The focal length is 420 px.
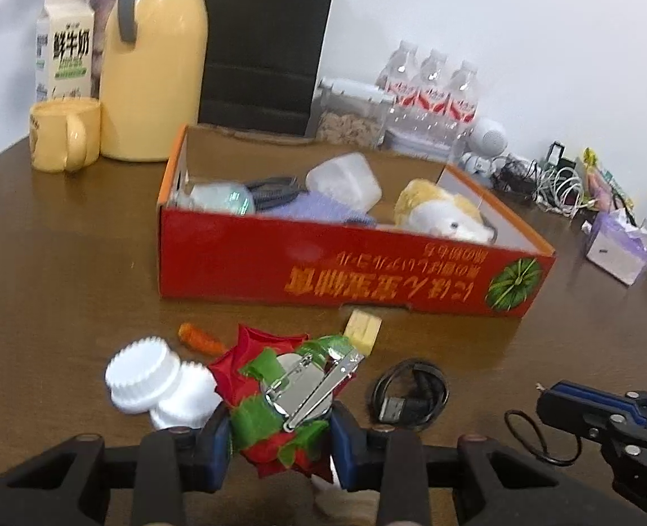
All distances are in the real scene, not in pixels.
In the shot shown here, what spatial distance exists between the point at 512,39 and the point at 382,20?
0.28 m

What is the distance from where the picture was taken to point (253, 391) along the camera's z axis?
132 millimetres

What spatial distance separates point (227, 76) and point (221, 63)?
2.4 centimetres

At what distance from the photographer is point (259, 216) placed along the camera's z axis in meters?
0.25

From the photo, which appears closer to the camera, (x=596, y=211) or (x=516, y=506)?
(x=516, y=506)

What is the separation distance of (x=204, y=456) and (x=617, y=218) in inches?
33.36

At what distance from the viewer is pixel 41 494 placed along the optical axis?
5.5 cm

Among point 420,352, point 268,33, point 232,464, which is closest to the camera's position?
point 232,464

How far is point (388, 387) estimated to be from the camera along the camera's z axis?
0.26 meters

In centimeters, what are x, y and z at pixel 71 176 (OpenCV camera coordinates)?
(-29.5, -11.1, 42.9)

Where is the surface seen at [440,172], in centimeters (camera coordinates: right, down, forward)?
(15.2, -11.9, 52.4)

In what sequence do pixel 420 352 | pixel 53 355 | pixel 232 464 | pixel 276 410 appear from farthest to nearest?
pixel 420 352 > pixel 53 355 > pixel 232 464 > pixel 276 410

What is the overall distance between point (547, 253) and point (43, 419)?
15.81 inches

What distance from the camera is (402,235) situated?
11.20 inches

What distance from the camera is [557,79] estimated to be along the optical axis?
2.489ft

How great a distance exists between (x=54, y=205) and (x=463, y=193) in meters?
0.45

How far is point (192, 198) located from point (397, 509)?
0.27 m

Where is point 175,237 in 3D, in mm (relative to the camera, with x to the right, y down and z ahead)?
(-91, -17, 249)

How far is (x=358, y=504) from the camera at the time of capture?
0.586ft

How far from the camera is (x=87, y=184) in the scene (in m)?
0.41

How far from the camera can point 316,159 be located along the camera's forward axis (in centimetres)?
47.6

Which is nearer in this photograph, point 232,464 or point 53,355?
point 232,464

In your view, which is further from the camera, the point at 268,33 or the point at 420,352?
the point at 268,33
